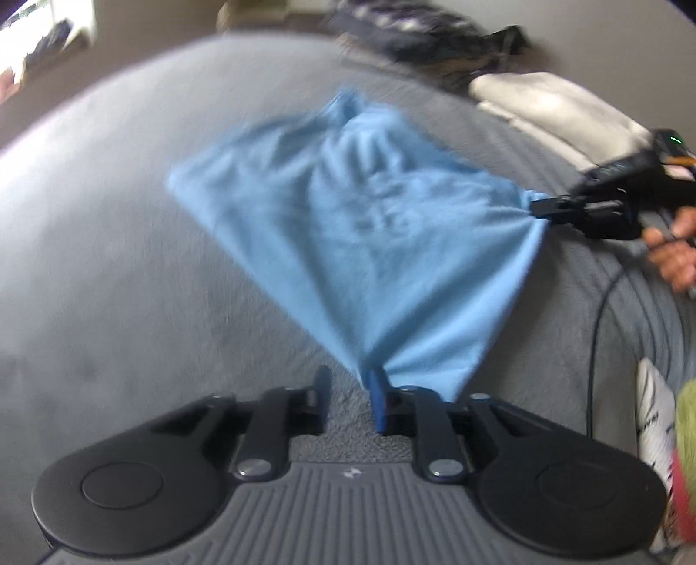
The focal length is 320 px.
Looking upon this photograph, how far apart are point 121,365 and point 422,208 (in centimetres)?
26.6

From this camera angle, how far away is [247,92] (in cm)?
43.3

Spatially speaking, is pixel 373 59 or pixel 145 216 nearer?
pixel 145 216

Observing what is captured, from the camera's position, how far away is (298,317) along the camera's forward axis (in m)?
0.204

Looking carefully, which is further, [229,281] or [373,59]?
[373,59]

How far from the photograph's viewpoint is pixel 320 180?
27.9 centimetres

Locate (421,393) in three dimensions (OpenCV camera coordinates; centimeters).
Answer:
(2.2, 3.1, 9.5)

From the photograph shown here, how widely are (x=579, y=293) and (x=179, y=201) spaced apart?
0.386 meters

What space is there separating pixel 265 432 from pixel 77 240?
1.034 ft

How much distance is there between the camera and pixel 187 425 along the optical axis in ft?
0.236

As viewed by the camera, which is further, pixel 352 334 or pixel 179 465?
pixel 352 334

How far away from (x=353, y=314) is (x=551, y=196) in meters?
0.281

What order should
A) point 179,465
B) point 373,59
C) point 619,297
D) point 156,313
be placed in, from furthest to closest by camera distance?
1. point 373,59
2. point 619,297
3. point 156,313
4. point 179,465

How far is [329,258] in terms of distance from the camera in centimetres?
23.1

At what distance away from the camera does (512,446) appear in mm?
61

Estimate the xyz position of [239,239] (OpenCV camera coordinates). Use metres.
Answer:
(-0.085, -0.040, 0.233)

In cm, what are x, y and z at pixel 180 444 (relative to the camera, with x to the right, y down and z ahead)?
(-3.9, 3.5, 6.1)

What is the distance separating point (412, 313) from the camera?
214 mm

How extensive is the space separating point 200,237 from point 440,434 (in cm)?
24.0

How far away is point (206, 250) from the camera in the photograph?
0.774 feet

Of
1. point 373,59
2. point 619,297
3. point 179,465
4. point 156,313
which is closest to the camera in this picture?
point 179,465

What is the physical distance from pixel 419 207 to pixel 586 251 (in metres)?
0.192

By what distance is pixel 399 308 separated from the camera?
0.704 feet
